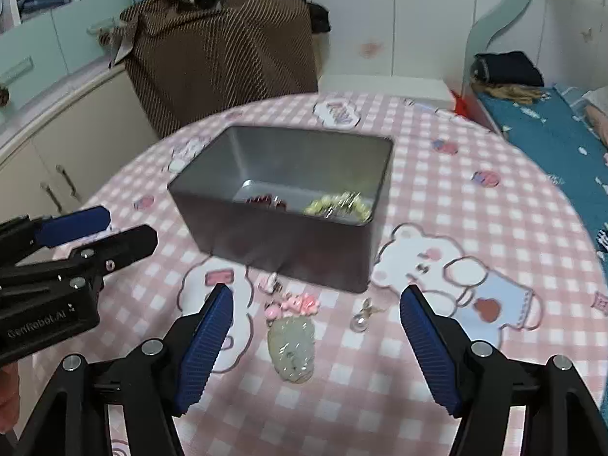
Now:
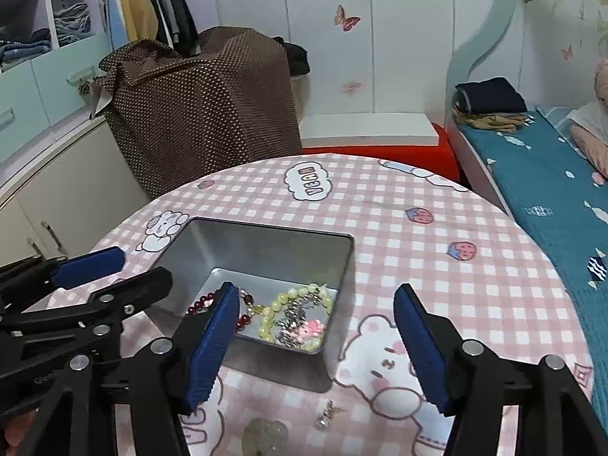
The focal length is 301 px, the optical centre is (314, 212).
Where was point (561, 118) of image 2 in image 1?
[577, 98]
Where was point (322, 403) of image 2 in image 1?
[359, 302]
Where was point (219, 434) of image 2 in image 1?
[246, 339]
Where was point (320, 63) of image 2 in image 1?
[340, 23]
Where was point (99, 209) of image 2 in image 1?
[115, 155]
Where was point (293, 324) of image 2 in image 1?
hidden
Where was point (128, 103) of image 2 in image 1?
[148, 51]
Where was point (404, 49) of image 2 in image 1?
[425, 15]
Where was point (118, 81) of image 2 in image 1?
[140, 30]
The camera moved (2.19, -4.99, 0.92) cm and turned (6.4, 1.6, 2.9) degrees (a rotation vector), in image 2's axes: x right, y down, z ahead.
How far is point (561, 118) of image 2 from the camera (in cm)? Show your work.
Same point in image 1: (577, 98)
Lens distortion: too large to triangulate
Depth ≈ 107.0 cm
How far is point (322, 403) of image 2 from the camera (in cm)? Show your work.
Same point in image 1: (359, 302)
Lens distortion: too large to triangulate
Depth ≈ 17.6 cm
